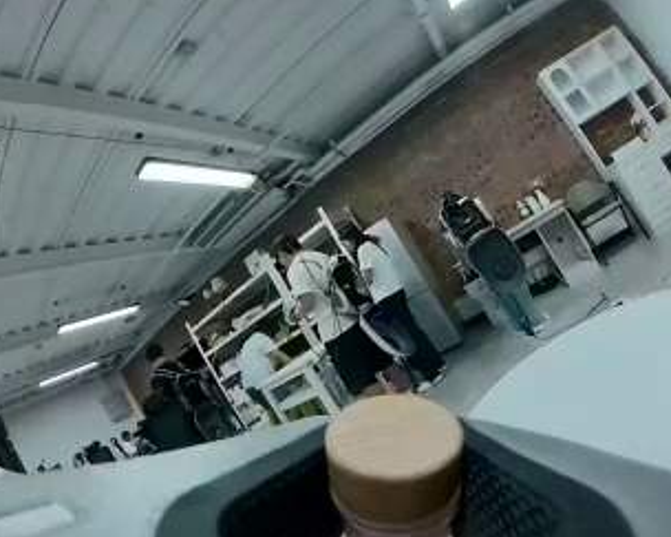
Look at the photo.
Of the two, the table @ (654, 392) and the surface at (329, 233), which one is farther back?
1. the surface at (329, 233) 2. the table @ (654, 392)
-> 1. the surface at (329, 233)
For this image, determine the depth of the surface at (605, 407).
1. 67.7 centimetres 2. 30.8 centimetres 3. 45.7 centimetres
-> 2. 30.8 centimetres
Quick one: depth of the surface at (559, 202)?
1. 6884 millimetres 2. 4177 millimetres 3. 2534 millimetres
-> 3. 2534 millimetres
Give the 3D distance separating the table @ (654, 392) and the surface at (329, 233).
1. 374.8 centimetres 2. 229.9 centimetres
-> 1. 374.8 centimetres
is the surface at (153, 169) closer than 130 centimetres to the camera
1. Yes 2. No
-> 2. No
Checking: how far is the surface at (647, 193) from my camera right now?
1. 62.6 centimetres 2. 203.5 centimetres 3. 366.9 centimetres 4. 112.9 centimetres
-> 2. 203.5 centimetres
